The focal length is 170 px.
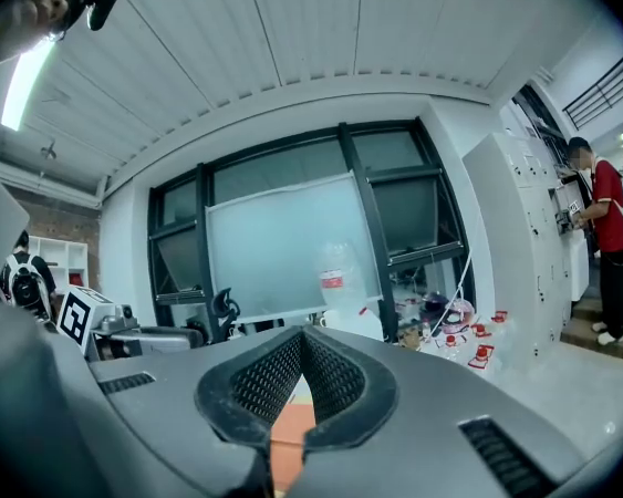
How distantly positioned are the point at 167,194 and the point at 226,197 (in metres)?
0.982

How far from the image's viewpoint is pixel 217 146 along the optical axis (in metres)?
1.409

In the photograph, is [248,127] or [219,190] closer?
[248,127]

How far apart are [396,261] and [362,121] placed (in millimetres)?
1467

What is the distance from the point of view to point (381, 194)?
1.478m

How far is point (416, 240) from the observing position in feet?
5.265

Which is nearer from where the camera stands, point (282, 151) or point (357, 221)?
point (357, 221)

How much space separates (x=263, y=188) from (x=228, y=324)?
1.329m

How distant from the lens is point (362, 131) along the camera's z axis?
1.548 meters

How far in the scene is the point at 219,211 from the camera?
1591 millimetres

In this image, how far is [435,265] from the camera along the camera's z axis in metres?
1.727

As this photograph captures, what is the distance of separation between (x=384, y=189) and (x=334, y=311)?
3.998ft

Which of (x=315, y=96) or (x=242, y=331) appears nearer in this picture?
(x=315, y=96)

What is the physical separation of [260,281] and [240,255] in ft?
1.067

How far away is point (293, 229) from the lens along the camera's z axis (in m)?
1.520

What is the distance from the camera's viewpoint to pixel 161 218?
1721 mm

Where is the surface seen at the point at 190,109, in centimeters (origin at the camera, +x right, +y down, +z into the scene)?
(-116.7, -134.6, 109.2)

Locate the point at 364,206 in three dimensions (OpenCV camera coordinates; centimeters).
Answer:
(46.4, -36.9, 139.3)

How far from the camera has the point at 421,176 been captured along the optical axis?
137.8 cm

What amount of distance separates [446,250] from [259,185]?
1.962 metres

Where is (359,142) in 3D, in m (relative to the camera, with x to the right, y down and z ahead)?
(0.526, -1.164, 1.599)
